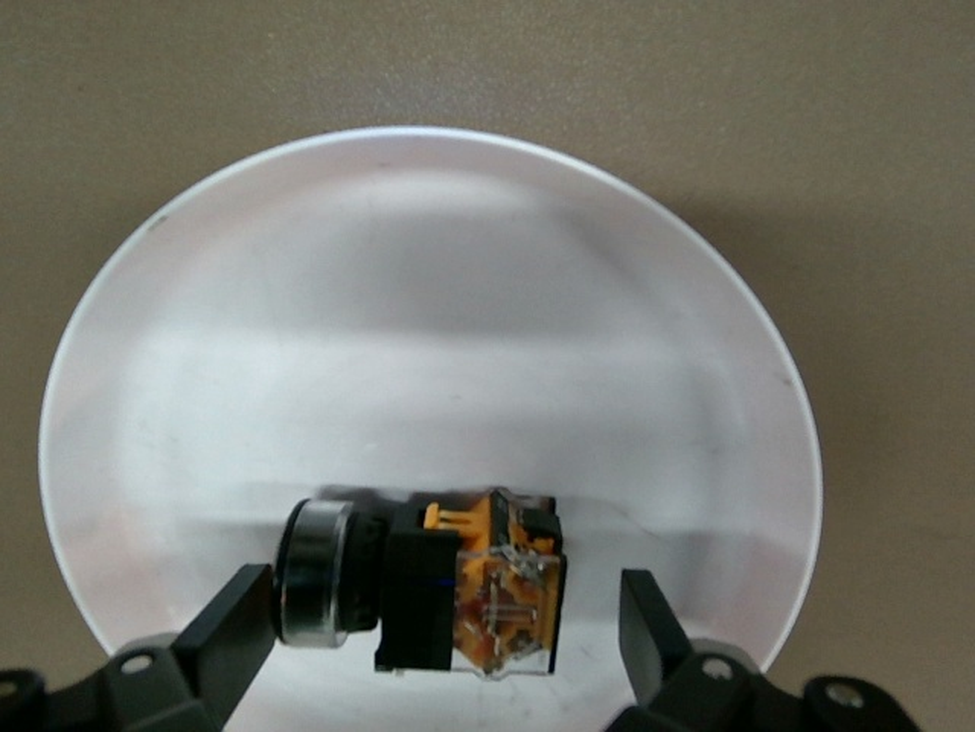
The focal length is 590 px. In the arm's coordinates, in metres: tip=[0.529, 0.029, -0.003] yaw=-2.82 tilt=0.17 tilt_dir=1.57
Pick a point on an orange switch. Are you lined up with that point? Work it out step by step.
Orange switch: at (428, 580)
Spot straight below the gripper: (452, 583)
Offset right in the picture ≈ -0.002 m
Offset up in the picture ≈ 0.019 m
Picture right, in the arm's axes = (cos(yaw), sin(yaw)) = (cos(-2.82), sin(-2.82)) = (-0.949, -0.316)
Picture up, in the arm's axes = (-sin(yaw), cos(yaw)) = (0.316, -0.949)
Move = offset right × picture right + offset up × picture up = -0.002 × (-0.949, -0.316) + 0.019 × (0.316, -0.949) = (0.008, -0.017) m
Goal = tip + move = (0.529, 0.029) + (0.008, -0.017) = (0.537, 0.012) m
Length of the move = √(0.008² + (-0.017)²) = 0.019 m
Lined up (within 0.02 m)? 0.019 < 0.02, so yes
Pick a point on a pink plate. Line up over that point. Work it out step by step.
Pink plate: at (428, 292)
Spot straight below the gripper: (452, 583)
Offset right in the picture ≈ -0.003 m
Offset up in the picture ≈ 0.081 m
Picture right, in the arm's axes = (cos(yaw), sin(yaw)) = (cos(-2.82), sin(-2.82)) = (-0.949, -0.316)
Picture up, in the arm's axes = (-sin(yaw), cos(yaw)) = (0.316, -0.949)
Move = offset right × picture right + offset up × picture up = -0.003 × (-0.949, -0.316) + 0.081 × (0.316, -0.949) = (0.028, -0.076) m
Goal = tip + move = (0.529, 0.029) + (0.028, -0.076) = (0.557, -0.047) m
Length of the move = √(0.028² + (-0.076)²) = 0.081 m
Lined up to begin with (within 0.02 m)? 0.081 ≥ 0.02, so no
